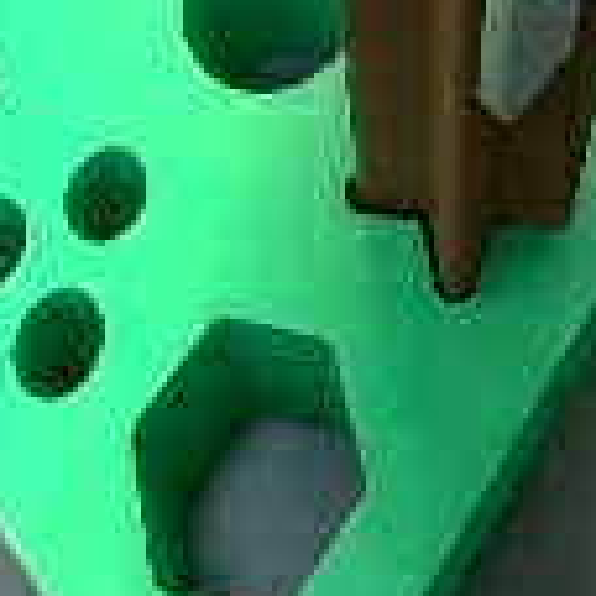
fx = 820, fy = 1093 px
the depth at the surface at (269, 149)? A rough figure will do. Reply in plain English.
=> From the look of it, the surface at (269, 149) is 22 cm from the camera.
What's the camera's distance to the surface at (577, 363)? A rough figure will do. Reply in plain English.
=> Along the camera's viewing axis, the surface at (577, 363) is 21 cm out.
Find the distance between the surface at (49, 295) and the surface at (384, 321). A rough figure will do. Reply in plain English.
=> The distance separating the surface at (49, 295) and the surface at (384, 321) is roughly 8 cm.
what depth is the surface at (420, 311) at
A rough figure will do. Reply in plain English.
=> The scene depth at the surface at (420, 311) is 20 cm.
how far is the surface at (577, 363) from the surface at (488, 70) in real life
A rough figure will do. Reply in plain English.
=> Straight-line distance, the surface at (488, 70) to the surface at (577, 363): 10 cm.
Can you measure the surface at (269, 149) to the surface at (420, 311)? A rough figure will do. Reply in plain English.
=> Going straight from the surface at (269, 149) to the surface at (420, 311) covers 5 cm.
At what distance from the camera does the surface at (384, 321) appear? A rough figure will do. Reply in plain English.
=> The z-distance from the camera to the surface at (384, 321) is 20 cm.
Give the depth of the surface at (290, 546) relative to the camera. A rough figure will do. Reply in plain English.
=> The camera is separated from the surface at (290, 546) by 23 cm.
